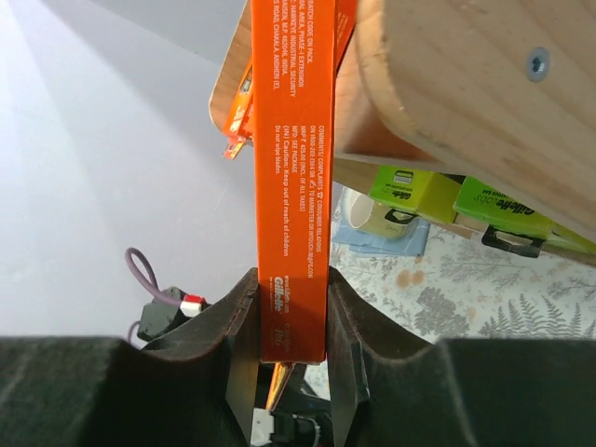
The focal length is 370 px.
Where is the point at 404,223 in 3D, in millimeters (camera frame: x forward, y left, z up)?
(422, -123, 5)

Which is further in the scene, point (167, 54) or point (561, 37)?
point (167, 54)

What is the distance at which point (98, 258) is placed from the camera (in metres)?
0.909

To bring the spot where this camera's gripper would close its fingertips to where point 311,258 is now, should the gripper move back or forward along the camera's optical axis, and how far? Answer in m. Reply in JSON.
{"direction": "back", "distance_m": 0.033}

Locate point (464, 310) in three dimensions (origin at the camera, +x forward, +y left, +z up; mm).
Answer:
(599, -273, -137)

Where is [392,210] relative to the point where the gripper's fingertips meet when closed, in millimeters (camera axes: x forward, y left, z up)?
(293, -115, 39)

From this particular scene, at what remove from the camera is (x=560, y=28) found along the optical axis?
112 mm

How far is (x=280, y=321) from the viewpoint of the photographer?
123 millimetres

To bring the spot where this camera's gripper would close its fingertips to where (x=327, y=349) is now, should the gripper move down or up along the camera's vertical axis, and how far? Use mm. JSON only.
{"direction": "down", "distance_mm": 23}

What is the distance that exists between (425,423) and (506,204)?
0.292 meters

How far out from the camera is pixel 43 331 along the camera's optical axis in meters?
0.881

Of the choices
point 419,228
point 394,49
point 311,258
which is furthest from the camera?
point 419,228

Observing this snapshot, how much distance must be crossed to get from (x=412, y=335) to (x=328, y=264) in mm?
43

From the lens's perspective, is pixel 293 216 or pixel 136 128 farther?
pixel 136 128

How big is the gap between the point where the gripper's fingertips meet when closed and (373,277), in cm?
71.3

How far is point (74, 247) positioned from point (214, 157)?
0.413 m

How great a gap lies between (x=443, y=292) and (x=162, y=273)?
0.697 metres

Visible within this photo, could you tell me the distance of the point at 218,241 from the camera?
3.327ft

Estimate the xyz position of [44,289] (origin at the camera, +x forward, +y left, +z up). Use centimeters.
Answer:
(87.4, 61.4, -14.9)

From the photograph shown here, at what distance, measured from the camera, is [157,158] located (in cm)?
93.7

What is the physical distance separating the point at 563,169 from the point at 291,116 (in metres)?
0.098

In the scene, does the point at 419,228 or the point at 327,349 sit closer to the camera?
the point at 327,349

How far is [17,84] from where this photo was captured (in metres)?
0.819

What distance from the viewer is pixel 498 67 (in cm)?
10.8

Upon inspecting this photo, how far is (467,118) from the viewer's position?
0.357 feet

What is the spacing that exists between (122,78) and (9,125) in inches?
10.60

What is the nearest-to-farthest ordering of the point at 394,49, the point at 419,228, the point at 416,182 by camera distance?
the point at 394,49 → the point at 416,182 → the point at 419,228
